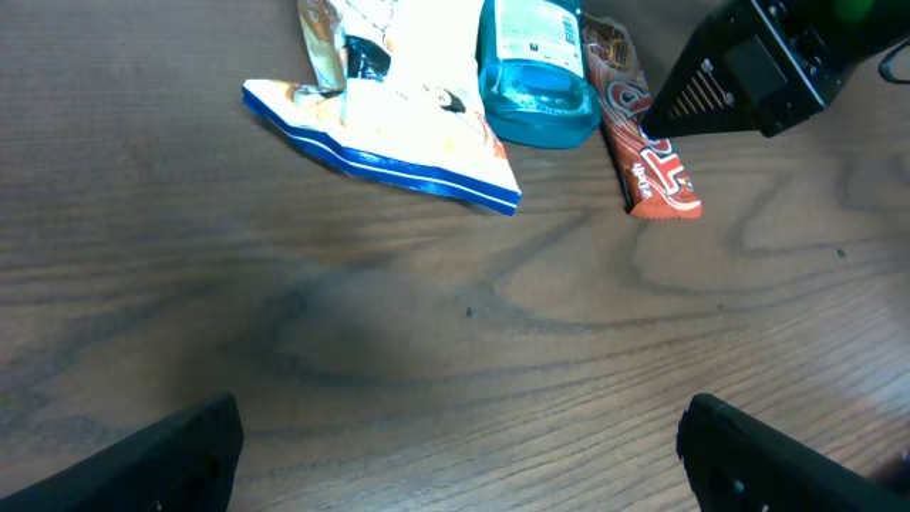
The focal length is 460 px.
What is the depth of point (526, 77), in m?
0.269
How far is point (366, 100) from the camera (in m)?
0.214
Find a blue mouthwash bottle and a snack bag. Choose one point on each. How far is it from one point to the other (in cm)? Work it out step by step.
Blue mouthwash bottle: at (542, 105), depth ≈ 26.5 cm
Snack bag: at (387, 121), depth ≈ 21.6 cm
Offset in the image plane ≈ 8.5 cm
Depth offset = 26.5 − 21.6 = 4.9 cm
Straight-line distance = √(offset in the image plane² + depth offset²) = √(8.5² + 4.9²) = 9.8 cm
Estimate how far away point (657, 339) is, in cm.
26.7
